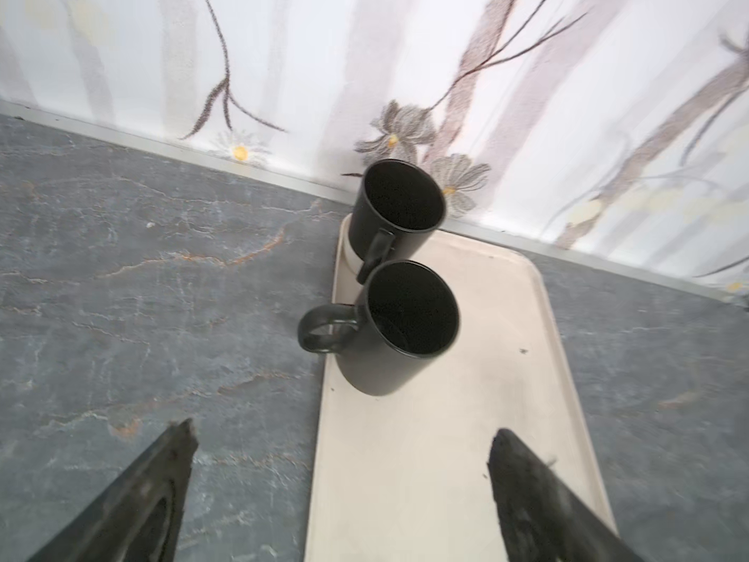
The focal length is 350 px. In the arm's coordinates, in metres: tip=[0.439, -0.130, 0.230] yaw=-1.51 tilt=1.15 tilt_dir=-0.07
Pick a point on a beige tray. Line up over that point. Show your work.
Beige tray: pixel (400, 488)
Spot straight below the gripper: (254, 505)
Gap right in the picture ≈ 0.116 m
Gap up in the picture ≈ 0.012 m
Picture right, in the arm's axes = (cos(yaw), sin(yaw)) = (cos(-1.51), sin(-1.51)) = (0.061, -0.998)
Picture up, in the arm's axes = (-sin(yaw), cos(yaw)) = (0.998, 0.061)
Move = gap right * picture right + gap up * picture up = 0.116 * (0.061, -0.998) + 0.012 * (0.998, 0.061) = (0.019, -0.115) m
New position = tip + move = (0.439, -0.130) + (0.019, -0.115) = (0.458, -0.245) m
Length of the move = sqrt(0.019^2 + (-0.115)^2) = 0.117 m
Lined up to begin with (within 0.02 m)? 0.117 >= 0.02, so no
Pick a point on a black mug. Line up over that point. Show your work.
Black mug: pixel (400, 199)
Spot straight below the gripper: (254, 505)
Gap right in the picture ≈ 0.110 m
Gap up in the picture ≈ 0.245 m
Picture right, in the arm's axes = (cos(yaw), sin(yaw)) = (cos(-1.51), sin(-1.51)) = (0.061, -0.998)
Picture up, in the arm's axes = (-sin(yaw), cos(yaw)) = (0.998, 0.061)
Move = gap right * picture right + gap up * picture up = 0.110 * (0.061, -0.998) + 0.245 * (0.998, 0.061) = (0.251, -0.095) m
New position = tip + move = (0.439, -0.130) + (0.251, -0.095) = (0.690, -0.225) m
Length of the move = sqrt(0.251^2 + (-0.095)^2) = 0.268 m
Lined up to begin with (within 0.02 m)? 0.268 >= 0.02, so no
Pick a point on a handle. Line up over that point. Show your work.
Handle: pixel (383, 241)
Spot straight below the gripper: (254, 505)
Gap right in the picture ≈ 0.079 m
Gap up in the picture ≈ 0.176 m
Picture right, in the arm's axes = (cos(yaw), sin(yaw)) = (cos(-1.51), sin(-1.51)) = (0.061, -0.998)
Picture up, in the arm's axes = (-sin(yaw), cos(yaw)) = (0.998, 0.061)
Move = gap right * picture right + gap up * picture up = 0.079 * (0.061, -0.998) + 0.176 * (0.998, 0.061) = (0.180, -0.068) m
New position = tip + move = (0.439, -0.130) + (0.180, -0.068) = (0.619, -0.198) m
Length of the move = sqrt(0.180^2 + (-0.068)^2) = 0.192 m
Lined up to begin with (within 0.02 m)? 0.192 >= 0.02, so no
